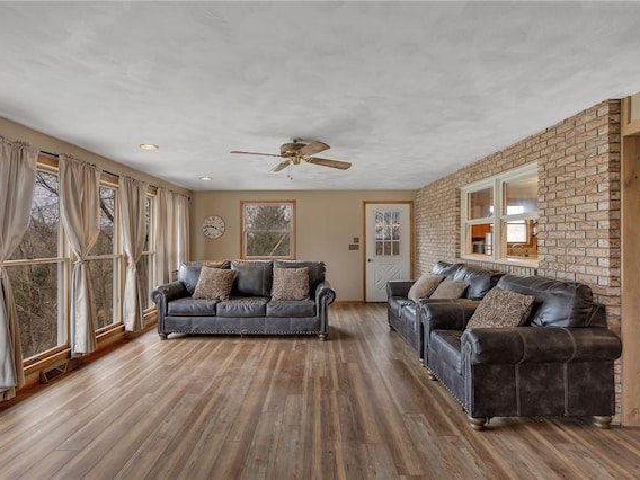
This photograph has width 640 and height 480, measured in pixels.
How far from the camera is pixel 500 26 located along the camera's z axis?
160 centimetres

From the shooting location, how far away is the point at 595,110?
8.29 ft

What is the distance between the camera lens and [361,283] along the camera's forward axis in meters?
6.85

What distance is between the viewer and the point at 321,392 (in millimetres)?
2882

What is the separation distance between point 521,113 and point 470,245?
2.58 meters

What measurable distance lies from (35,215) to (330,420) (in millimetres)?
3475

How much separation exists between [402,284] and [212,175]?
3306 millimetres

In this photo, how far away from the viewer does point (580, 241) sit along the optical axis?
2646 mm

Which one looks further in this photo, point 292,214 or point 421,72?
point 292,214

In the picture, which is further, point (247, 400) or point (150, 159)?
point (150, 159)

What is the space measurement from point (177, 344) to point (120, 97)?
305 cm

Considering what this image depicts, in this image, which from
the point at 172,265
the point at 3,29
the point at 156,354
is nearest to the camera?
the point at 3,29

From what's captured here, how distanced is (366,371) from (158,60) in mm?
3084

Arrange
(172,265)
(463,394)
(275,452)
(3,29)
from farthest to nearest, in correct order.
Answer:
1. (172,265)
2. (463,394)
3. (275,452)
4. (3,29)

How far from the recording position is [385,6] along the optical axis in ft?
4.77

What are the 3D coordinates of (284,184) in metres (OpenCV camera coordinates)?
(-0.64, -0.99, 5.97)

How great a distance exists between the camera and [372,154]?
4.01 metres

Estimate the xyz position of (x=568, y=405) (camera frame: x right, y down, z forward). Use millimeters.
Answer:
(1719, 1144, 2367)

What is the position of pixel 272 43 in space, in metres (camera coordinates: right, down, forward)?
(-0.25, -1.00, 1.71)

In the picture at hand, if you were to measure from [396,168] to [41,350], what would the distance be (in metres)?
4.64

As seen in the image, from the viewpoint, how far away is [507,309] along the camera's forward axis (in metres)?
2.73

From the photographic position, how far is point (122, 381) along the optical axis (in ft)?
10.1

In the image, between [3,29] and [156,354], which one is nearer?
[3,29]
